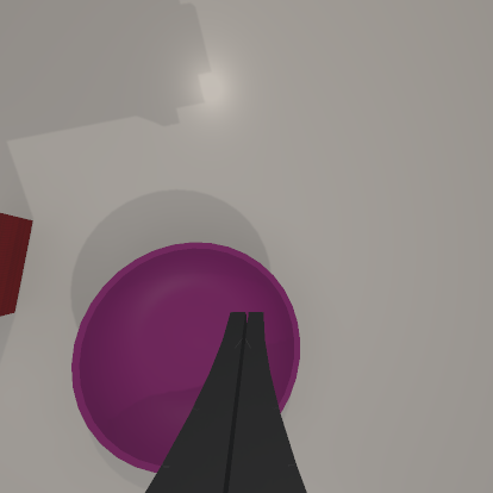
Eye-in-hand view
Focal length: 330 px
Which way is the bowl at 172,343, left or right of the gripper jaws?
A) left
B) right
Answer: A
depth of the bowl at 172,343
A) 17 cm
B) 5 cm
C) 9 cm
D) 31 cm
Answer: A
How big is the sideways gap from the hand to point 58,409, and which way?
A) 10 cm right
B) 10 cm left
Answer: B
